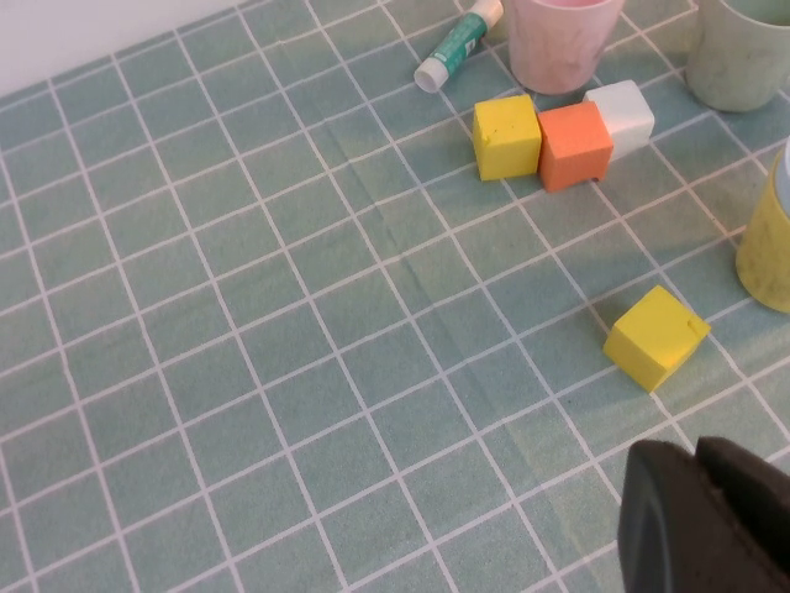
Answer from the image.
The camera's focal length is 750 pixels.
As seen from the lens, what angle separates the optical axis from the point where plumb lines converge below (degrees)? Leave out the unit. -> 27
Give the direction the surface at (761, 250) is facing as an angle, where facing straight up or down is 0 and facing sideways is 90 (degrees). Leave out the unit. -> 83
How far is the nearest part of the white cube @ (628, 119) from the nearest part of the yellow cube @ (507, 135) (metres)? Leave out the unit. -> 0.035
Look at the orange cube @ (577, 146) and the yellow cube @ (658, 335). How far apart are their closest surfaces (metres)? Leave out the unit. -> 0.090
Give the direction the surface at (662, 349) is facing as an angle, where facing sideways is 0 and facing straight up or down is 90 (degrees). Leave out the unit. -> 88
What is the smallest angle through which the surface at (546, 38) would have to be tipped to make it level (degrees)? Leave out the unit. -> 84
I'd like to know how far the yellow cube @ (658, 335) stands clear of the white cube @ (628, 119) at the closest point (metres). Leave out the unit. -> 0.106
